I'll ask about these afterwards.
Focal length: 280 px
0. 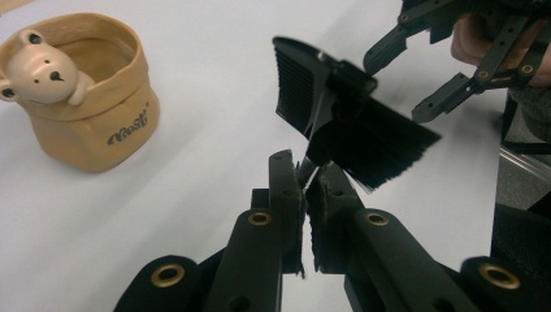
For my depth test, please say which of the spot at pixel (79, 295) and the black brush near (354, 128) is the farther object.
the spot at pixel (79, 295)

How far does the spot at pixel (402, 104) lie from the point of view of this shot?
12.8in

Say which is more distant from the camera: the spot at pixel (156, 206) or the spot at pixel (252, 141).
the spot at pixel (252, 141)

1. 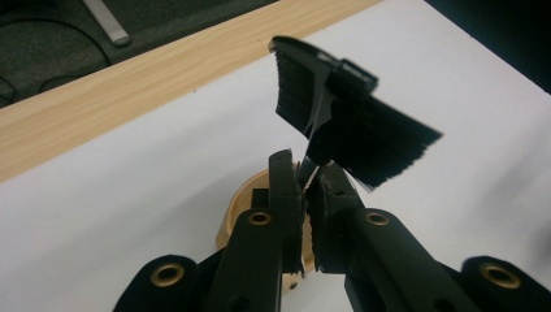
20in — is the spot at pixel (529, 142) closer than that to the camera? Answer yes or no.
yes

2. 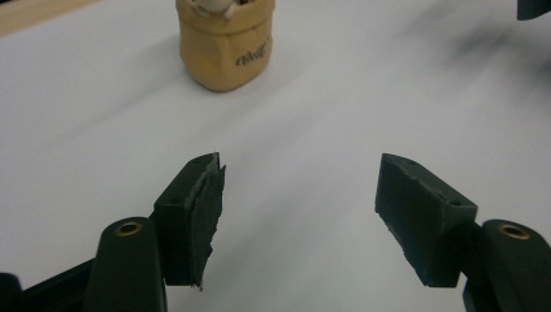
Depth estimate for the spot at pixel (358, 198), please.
8.6in

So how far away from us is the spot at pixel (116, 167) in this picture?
8.5in

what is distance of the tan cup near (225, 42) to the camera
8.6in

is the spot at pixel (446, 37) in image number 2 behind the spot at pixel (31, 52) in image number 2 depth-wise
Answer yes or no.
yes

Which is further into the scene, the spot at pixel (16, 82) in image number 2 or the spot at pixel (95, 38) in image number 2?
the spot at pixel (95, 38) in image number 2

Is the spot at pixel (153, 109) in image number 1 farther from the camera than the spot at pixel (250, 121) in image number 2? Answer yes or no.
yes

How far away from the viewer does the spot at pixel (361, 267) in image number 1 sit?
2.6in

